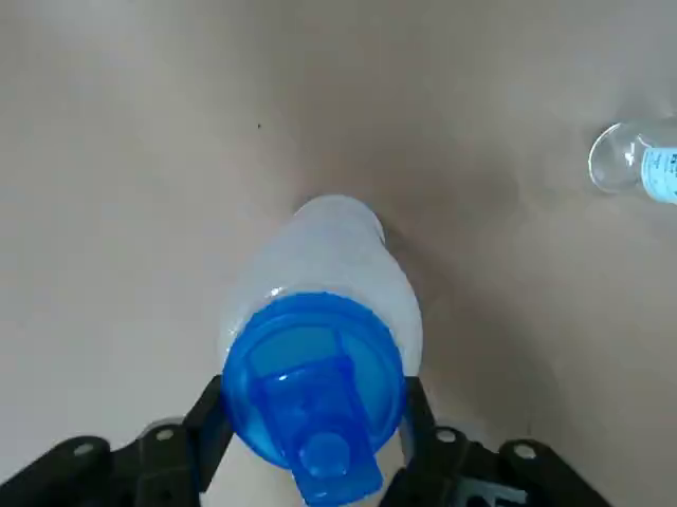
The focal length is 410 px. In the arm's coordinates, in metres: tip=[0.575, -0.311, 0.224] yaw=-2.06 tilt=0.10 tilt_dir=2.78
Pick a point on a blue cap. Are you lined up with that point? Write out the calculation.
Blue cap: pixel (311, 387)
Going straight down, the gripper lands at: (318, 392)
Offset right in the image ≈ 0.000 m
Offset up in the image ≈ 0.018 m
Image right, in the arm's axes = (cos(yaw), sin(yaw)) = (cos(-2.06), sin(-2.06)) = (-0.470, -0.883)
Image up, in the arm's axes = (-sin(yaw), cos(yaw)) = (0.883, -0.470)
Move = offset right × image right + offset up × image up = 0.000 × (-0.470, -0.883) + 0.018 × (0.883, -0.470) = (0.016, -0.008) m
Goal = tip + move = (0.575, -0.311) + (0.016, -0.008) = (0.591, -0.319) m
Distance to move = √(0.016² + (-0.008)²) = 0.018 m
Lined up (within 0.02 m)? 0.018 < 0.02, so yes
